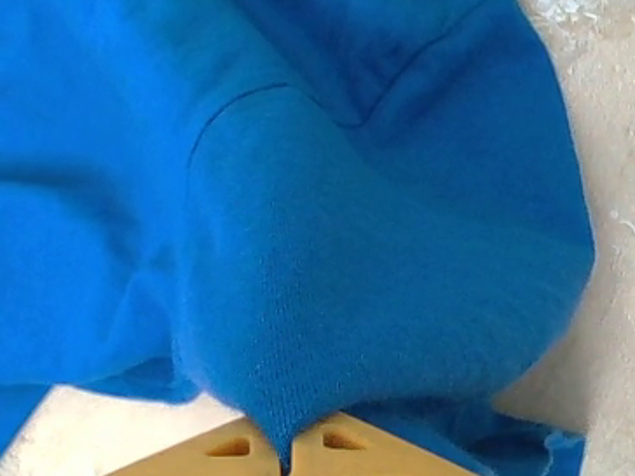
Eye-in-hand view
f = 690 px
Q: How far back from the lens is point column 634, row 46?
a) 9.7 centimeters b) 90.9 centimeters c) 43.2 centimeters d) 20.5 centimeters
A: d
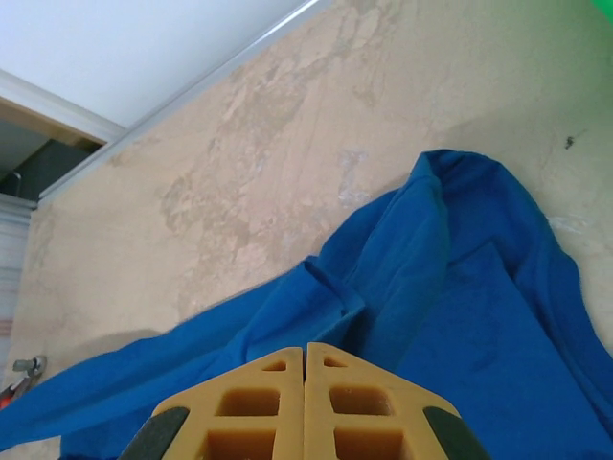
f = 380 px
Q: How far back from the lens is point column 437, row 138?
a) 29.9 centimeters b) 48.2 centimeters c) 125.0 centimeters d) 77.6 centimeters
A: a
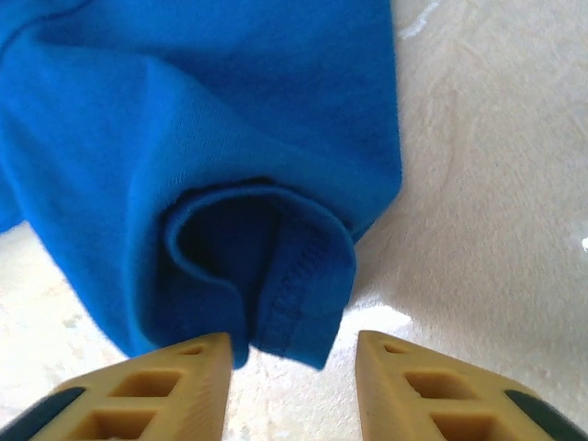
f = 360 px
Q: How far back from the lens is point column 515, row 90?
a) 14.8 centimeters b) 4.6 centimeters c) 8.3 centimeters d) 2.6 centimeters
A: c
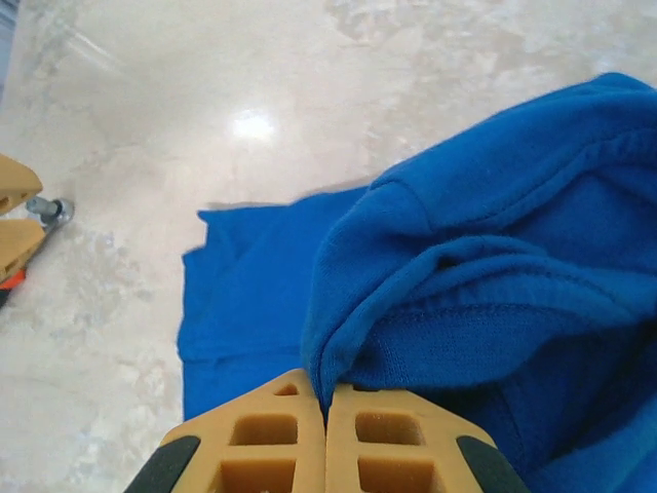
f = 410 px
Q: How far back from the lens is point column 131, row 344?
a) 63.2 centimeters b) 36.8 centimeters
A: b
